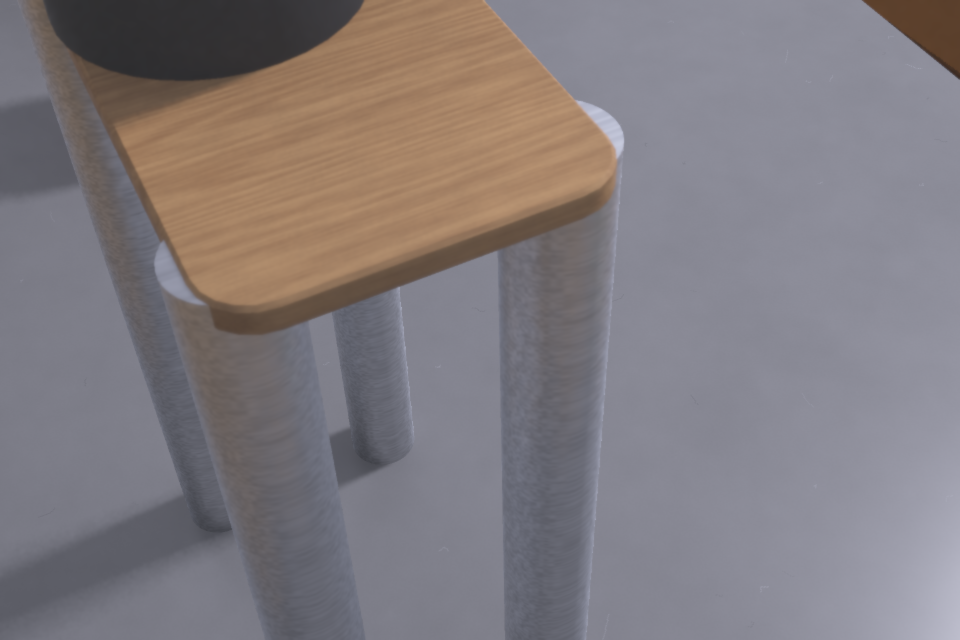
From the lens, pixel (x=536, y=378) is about 0.299 m away.
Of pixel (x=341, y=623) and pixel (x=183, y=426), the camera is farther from pixel (x=183, y=426).
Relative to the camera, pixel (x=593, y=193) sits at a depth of 0.251 m.
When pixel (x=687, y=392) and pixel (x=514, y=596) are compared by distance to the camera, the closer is pixel (x=514, y=596).
